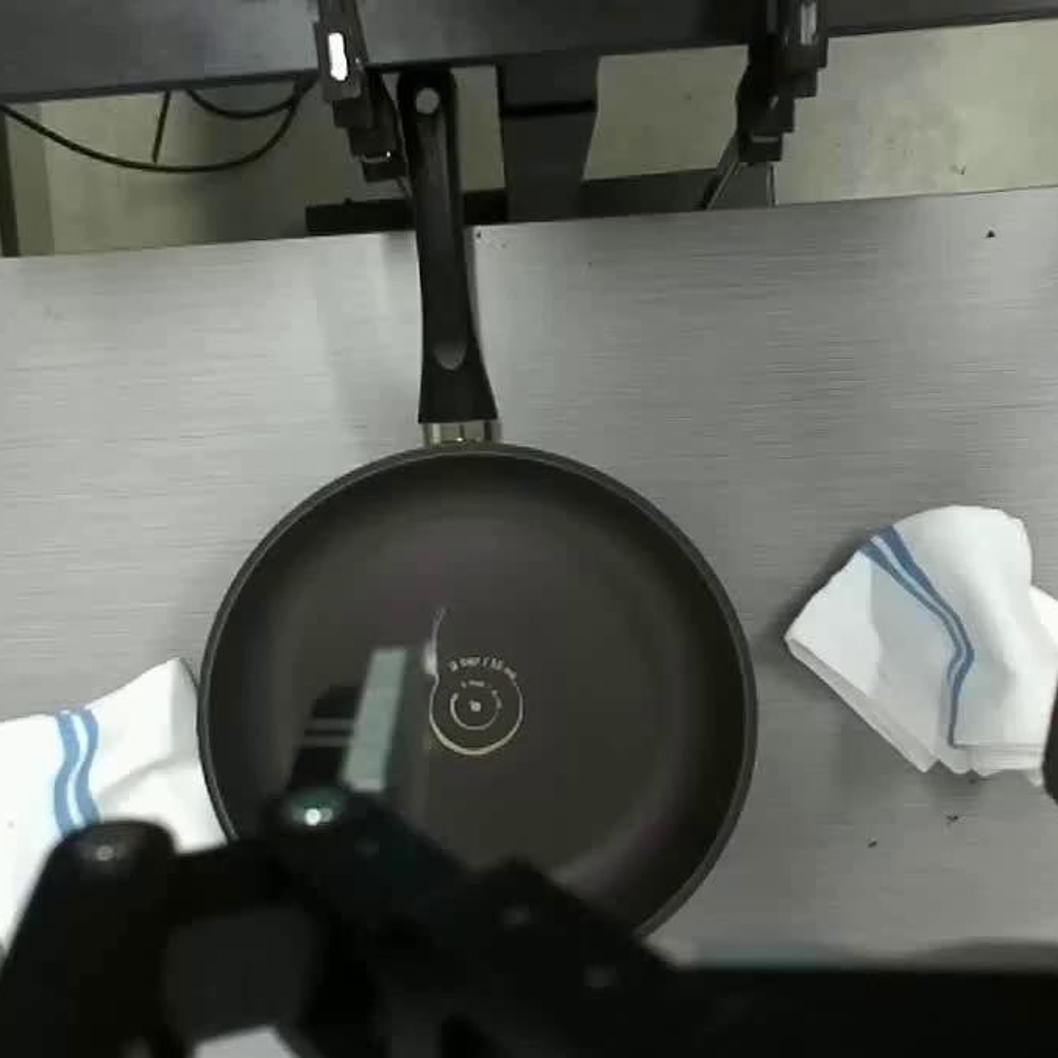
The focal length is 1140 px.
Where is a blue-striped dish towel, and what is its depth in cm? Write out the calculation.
Location: (929, 634)
Opposite edges: (881, 733), (1032, 569)
Apparent size = √((1032 − 881)² + (733 − 569)²) = 223 px
Actual size ≈ 13.1 cm
Depth = focal length × actual size ÷ apparent size = 1140 × 13.1 ÷ 223 = 67.0 cm
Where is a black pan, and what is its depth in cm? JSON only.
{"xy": [478, 548], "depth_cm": 68.5}
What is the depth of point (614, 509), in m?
0.649
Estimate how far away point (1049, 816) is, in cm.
69.7
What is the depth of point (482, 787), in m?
0.704
